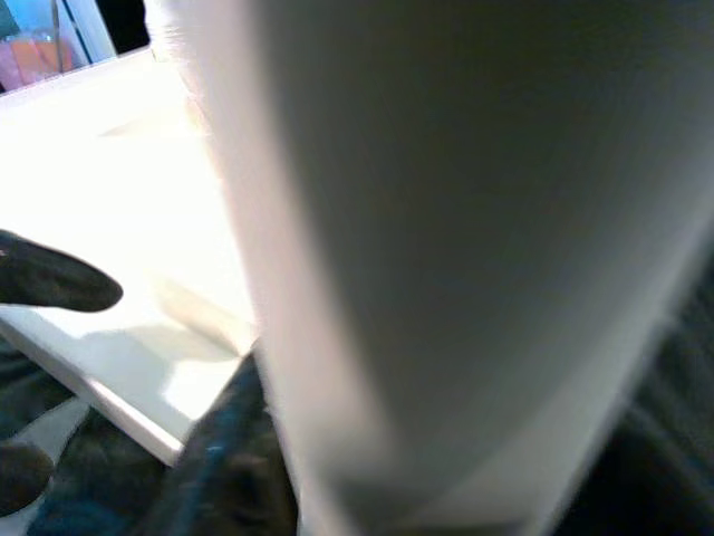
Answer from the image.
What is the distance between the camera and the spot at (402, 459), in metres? 0.060 m from the camera.
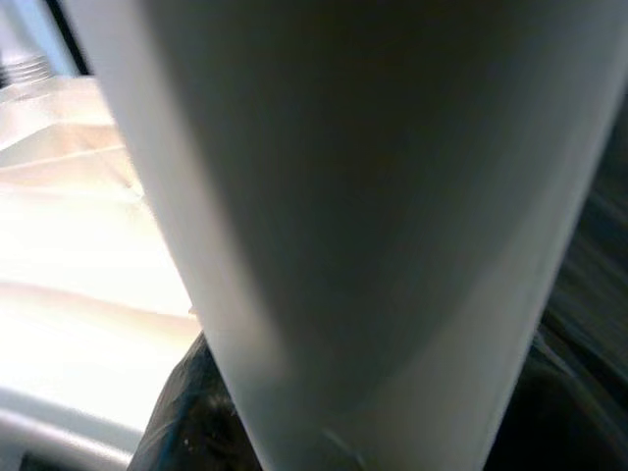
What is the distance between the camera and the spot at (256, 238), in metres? 0.060 m from the camera.
